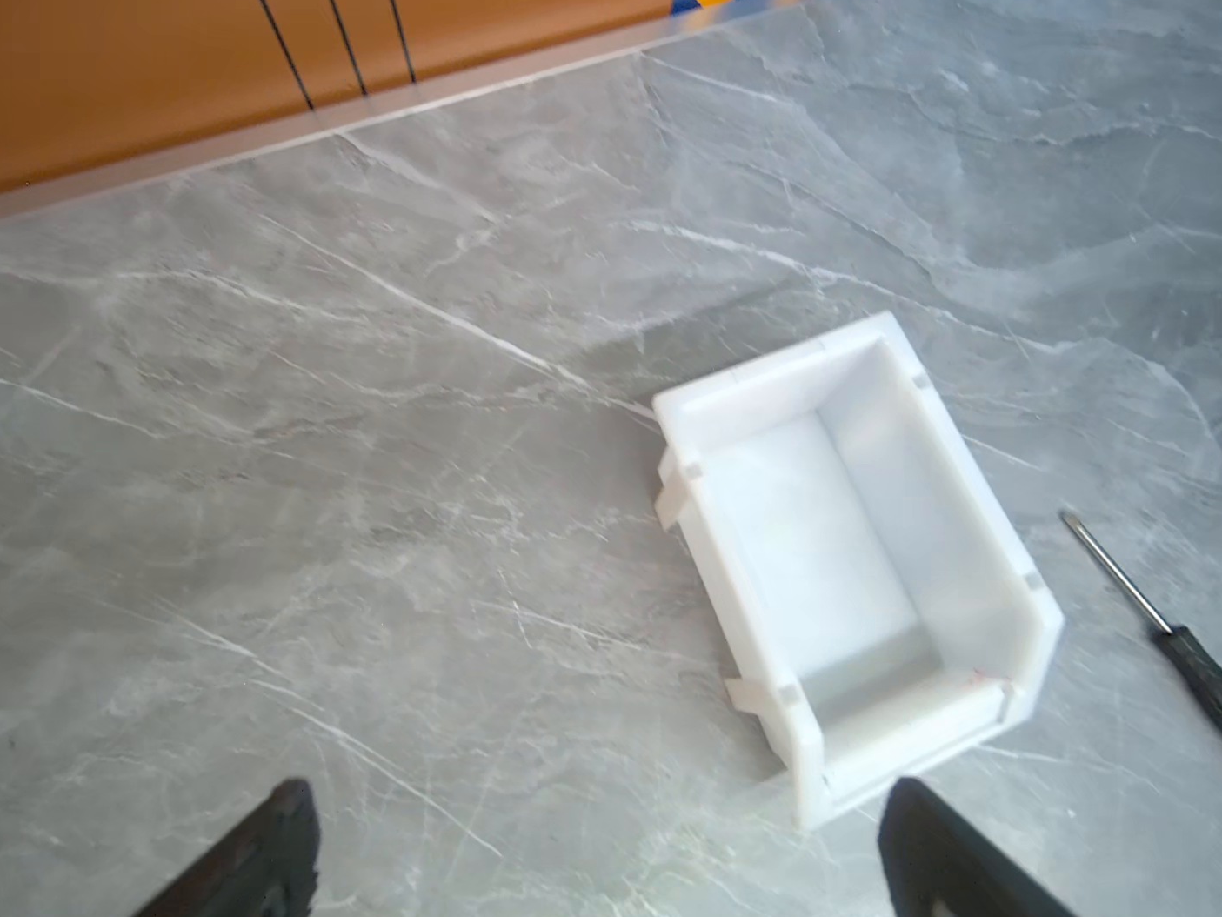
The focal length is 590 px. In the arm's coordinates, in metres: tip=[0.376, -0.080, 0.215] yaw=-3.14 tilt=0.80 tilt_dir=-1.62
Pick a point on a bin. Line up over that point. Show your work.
Bin: at (765, 391)
Going straight down, the gripper lands at: (591, 734)
Gap right in the image ≈ 0.080 m
Gap up in the image ≈ 0.143 m
Image right, in the arm's axes = (cos(yaw), sin(yaw)) = (cos(-3.14), sin(-3.14)) = (-1.000, -0.002)
Image up, in the arm's axes = (-sin(yaw), cos(yaw)) = (0.002, -1.000)
Move = gap right × image right + gap up × image up = 0.080 × (-1.000, -0.002) + 0.143 × (0.002, -1.000) = (-0.080, -0.143) m
Target = tip + move = (0.376, -0.080) + (-0.080, -0.143) = (0.296, -0.223) m
Distance to move = √((-0.080)² + (-0.143)²) = 0.164 m
Lined up already (within 0.02 m)? 0.164 ≥ 0.02, so no
